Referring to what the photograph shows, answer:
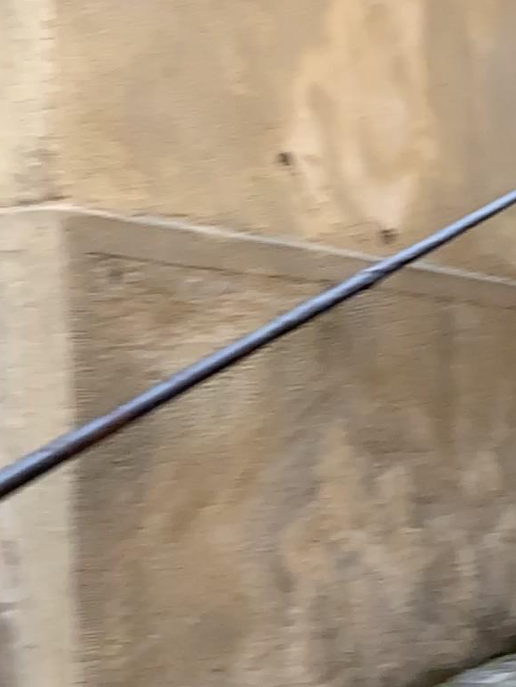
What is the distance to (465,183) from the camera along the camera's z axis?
3054mm

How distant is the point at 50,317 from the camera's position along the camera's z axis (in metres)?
1.81

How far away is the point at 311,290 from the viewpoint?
90.8 inches

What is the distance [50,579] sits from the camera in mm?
1777

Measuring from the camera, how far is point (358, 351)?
2.45 metres

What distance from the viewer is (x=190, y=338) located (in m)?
2.00

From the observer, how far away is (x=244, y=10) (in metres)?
2.27

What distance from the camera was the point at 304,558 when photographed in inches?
86.6

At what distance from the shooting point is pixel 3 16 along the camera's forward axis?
1867 millimetres
